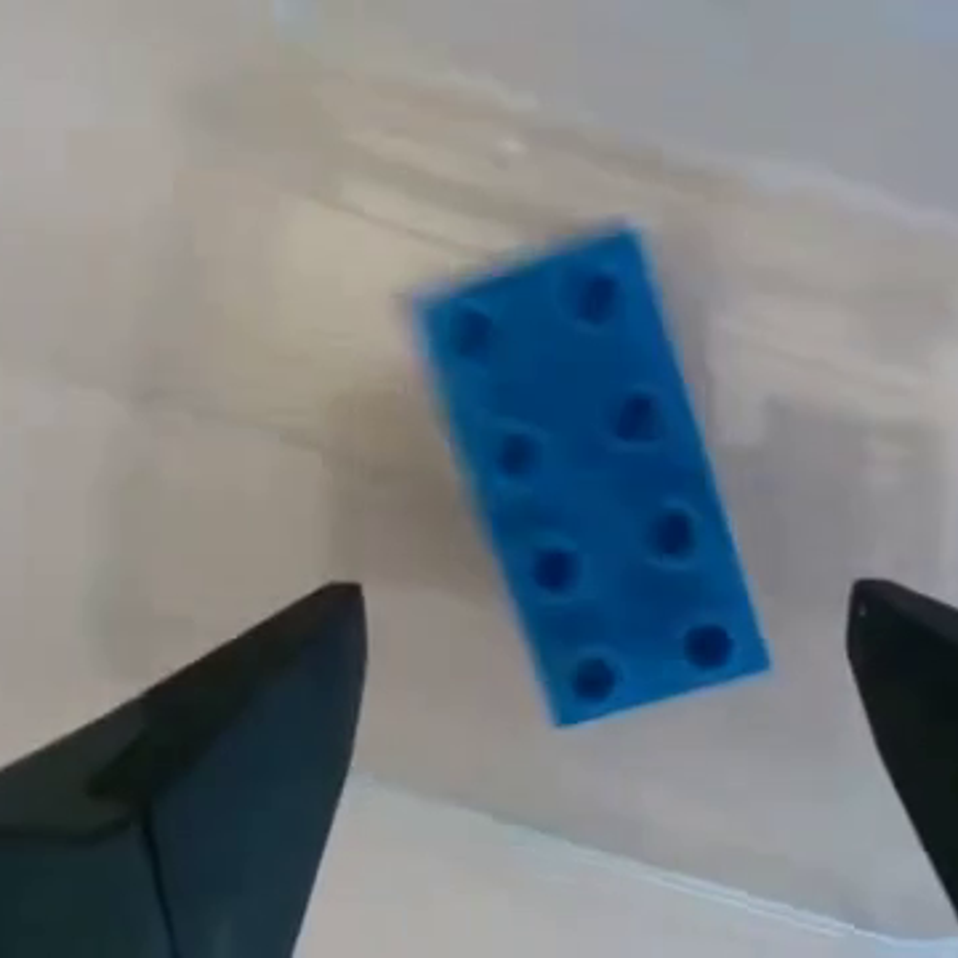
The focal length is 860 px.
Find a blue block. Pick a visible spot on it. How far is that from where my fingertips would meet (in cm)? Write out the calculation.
Where the fingertips would meet: at (614, 618), depth ≈ 10.9 cm
Blue block: at (592, 477), depth ≈ 11.4 cm
Ahead = object depth - fingertip depth = 11.4 - 10.9 = 0.5 cm
Right of the fingertips ≈ -0.2 cm
Down from the fingertips ≈ -1.8 cm
Distance = sqrt(ahead^2 + right^2 + down^2) = sqrt(0.5^2 + (-0.2)^2 + (-1.8)^2) = 1.9 cm
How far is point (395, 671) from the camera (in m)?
0.14
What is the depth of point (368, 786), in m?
0.15
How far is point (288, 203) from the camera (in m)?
0.14
